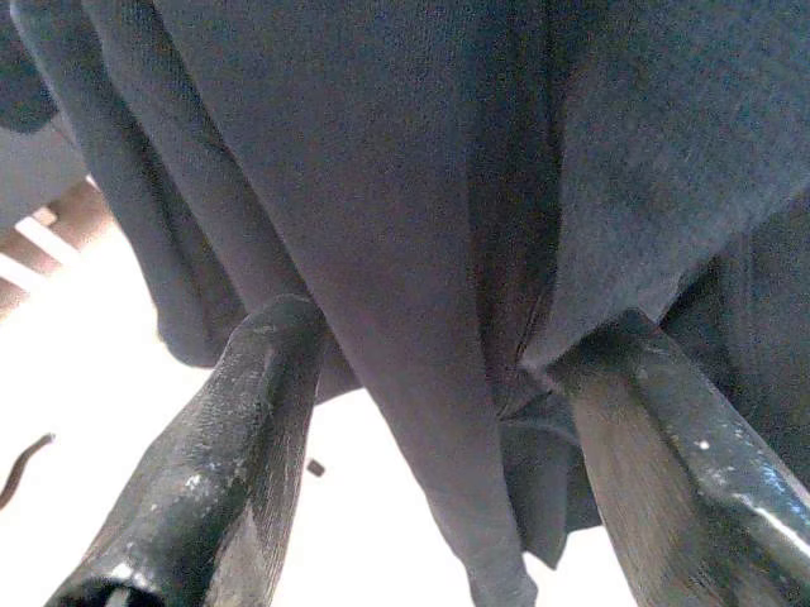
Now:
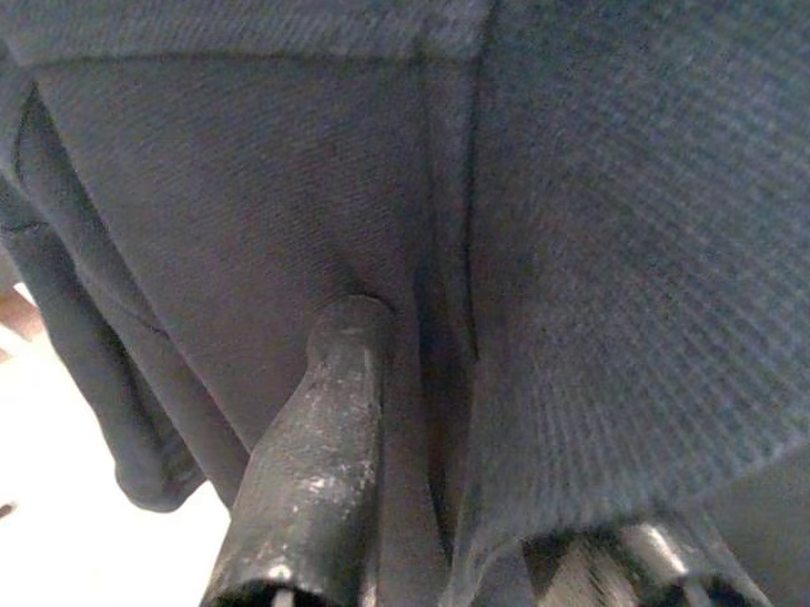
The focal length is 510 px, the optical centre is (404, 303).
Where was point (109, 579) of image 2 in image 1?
hidden
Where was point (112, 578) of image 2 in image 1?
hidden
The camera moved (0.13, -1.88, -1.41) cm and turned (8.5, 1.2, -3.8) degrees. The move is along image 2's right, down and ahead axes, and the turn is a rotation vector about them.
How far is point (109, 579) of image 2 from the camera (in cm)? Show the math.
Match in image 1: hidden, so can't triangulate
Estimated depth ≈ 84.2 cm
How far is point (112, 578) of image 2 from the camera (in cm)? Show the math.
Match in image 1: hidden, so can't triangulate
Estimated depth ≈ 84.3 cm
